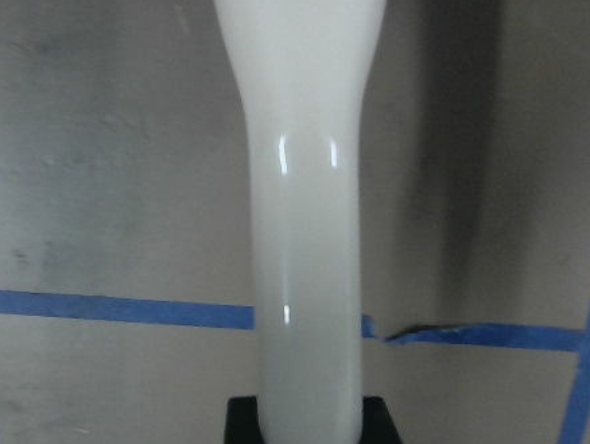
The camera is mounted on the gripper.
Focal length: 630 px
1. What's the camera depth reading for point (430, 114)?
Roughly 21.1 cm from the viewpoint.
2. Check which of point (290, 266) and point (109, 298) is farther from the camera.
Point (109, 298), it's more distant.
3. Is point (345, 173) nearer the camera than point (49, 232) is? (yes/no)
Yes
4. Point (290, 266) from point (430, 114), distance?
About 10.4 cm.
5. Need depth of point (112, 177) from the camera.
It's about 21.7 cm away.
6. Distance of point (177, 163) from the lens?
21.6 cm or so.
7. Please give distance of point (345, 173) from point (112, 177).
Straight line: 11.5 cm.
